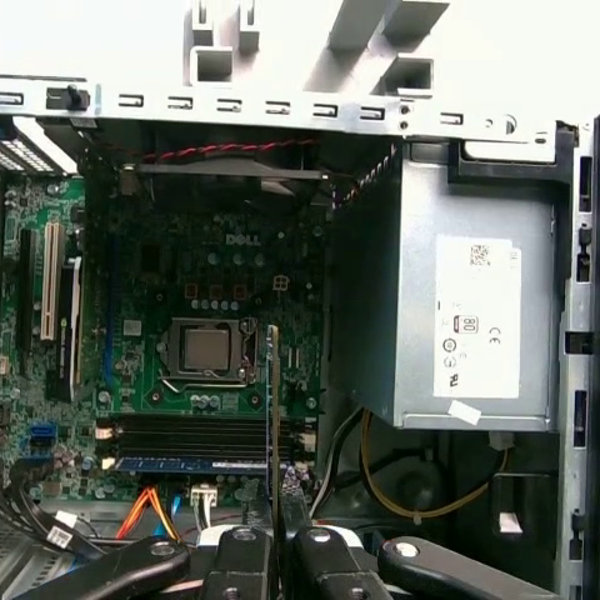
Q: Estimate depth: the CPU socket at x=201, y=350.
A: That's 37.0 cm.
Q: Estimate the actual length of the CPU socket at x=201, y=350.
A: Best guess, 7.2 cm.
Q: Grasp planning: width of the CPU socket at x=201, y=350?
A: Around 4.7 cm across.
